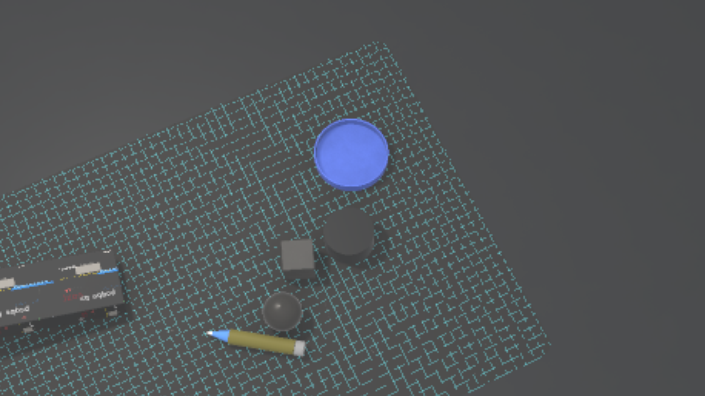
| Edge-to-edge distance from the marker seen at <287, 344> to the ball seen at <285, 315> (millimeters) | 7 millimetres |
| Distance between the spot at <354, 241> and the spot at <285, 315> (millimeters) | 115 millimetres |
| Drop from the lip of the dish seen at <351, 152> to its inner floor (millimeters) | 10 millimetres |
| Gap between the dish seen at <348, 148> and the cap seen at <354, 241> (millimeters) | 32 millimetres |
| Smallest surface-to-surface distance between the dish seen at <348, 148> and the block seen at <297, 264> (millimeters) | 78 millimetres |
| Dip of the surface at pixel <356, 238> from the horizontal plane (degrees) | 0 degrees |
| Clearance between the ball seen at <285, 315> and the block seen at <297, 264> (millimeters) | 22 millimetres |
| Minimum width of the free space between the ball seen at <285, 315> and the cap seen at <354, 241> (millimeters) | 66 millimetres |
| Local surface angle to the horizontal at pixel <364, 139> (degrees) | 0 degrees |
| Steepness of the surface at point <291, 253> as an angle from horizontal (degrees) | 0 degrees |
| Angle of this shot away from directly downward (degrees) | 23 degrees |
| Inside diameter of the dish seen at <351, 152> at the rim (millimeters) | 82 millimetres |
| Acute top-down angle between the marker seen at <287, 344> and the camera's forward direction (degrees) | 79 degrees |
